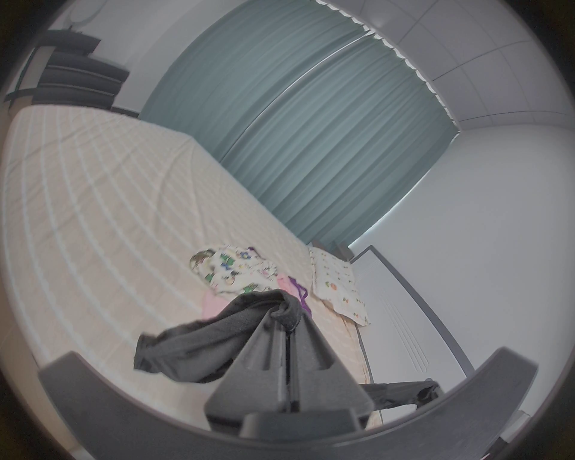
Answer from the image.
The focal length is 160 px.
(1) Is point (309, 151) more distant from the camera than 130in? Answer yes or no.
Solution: No.
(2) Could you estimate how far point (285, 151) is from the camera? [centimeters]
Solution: 147.8cm.
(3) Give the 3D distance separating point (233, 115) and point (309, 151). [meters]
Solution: 0.909m.
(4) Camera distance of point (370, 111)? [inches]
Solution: 49.4in.
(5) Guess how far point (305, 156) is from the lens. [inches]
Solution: 58.3in.
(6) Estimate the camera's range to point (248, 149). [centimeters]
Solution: 149.6cm.
